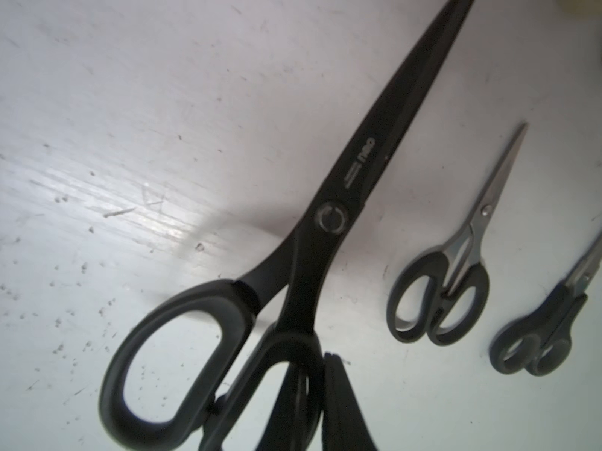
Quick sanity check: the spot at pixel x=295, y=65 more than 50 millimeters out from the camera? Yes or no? Yes
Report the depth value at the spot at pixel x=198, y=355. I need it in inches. Roughly 5.1 inches
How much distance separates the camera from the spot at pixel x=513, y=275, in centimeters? Roughly 14.3 centimeters
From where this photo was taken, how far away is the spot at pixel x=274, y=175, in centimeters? Roughly 10.2 centimeters
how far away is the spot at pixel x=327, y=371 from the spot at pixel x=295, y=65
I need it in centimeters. Roughly 9.7 centimeters
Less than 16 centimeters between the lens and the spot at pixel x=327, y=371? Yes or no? Yes
